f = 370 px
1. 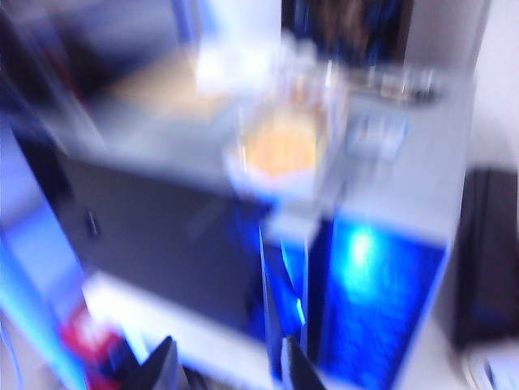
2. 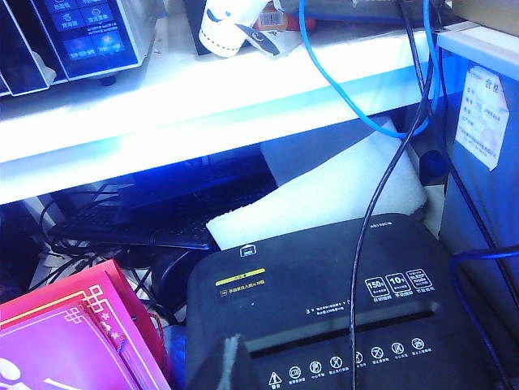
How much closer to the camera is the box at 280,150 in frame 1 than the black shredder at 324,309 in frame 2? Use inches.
6.5 inches
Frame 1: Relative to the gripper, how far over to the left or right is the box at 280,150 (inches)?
0.7 inches to the right
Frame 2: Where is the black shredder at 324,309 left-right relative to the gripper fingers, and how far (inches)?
2.9 inches to the right
